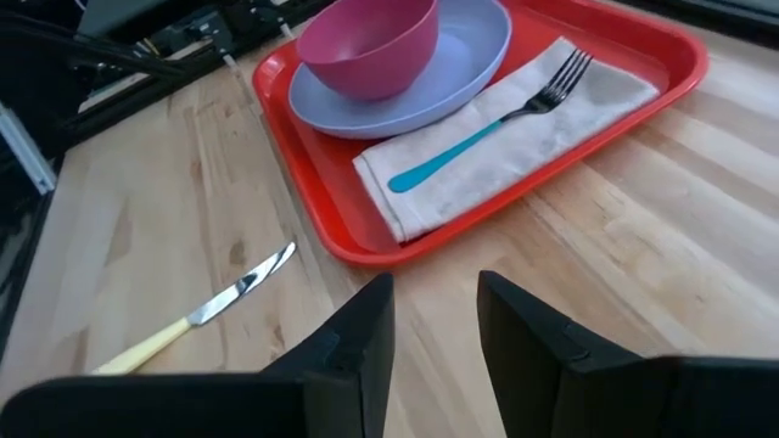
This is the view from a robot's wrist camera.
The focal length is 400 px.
In the tool frame, the white napkin located at column 533, row 139 is offset from the fingertips by ten centimetres to the right, zero centimetres up and twenty-three centimetres forward.
The straight-line distance between the gripper tips and the teal handle located at column 415, row 175 is twenty-four centimetres.
